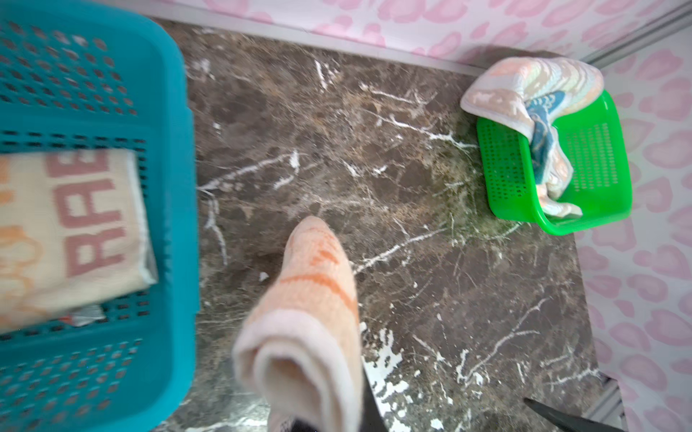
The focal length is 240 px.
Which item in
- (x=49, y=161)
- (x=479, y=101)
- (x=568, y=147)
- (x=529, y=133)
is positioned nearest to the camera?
(x=49, y=161)

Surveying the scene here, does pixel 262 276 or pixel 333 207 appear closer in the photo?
pixel 262 276

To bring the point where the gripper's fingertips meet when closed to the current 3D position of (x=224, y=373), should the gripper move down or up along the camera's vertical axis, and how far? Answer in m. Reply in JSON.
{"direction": "down", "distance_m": 0.108}

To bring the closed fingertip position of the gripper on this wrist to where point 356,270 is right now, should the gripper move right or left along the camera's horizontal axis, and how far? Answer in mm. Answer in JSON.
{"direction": "right", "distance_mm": 28}

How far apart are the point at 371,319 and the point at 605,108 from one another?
66.3 centimetres

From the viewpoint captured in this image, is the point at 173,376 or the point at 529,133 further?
the point at 529,133

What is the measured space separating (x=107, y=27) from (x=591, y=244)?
949mm

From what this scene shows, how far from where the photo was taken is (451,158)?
0.439 metres

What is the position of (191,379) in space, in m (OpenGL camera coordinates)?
(-0.097, -0.102, -0.162)

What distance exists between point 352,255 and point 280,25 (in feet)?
1.049

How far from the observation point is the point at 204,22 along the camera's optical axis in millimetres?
293

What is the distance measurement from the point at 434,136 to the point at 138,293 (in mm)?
459

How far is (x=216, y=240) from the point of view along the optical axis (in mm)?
271

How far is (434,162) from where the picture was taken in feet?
1.382

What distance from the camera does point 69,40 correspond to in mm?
169

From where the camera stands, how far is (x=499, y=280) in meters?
0.458

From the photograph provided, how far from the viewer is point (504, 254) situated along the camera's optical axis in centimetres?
47.3

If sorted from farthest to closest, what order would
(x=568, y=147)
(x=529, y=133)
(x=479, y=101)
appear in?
(x=568, y=147), (x=479, y=101), (x=529, y=133)

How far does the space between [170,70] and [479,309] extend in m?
0.517

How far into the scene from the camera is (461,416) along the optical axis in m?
0.386

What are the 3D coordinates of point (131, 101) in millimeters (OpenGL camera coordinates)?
(-190, 99, -224)

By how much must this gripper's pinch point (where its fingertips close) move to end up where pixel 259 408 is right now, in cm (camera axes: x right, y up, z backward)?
(-8.5, -15.1, -17.7)

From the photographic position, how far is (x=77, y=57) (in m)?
0.180

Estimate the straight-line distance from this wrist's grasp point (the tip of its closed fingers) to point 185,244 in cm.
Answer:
13.3

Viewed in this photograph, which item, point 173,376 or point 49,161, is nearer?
point 173,376

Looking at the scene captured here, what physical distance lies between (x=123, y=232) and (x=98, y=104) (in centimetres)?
11.2

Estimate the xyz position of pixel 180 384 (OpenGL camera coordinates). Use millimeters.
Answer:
(-102, -103, -158)
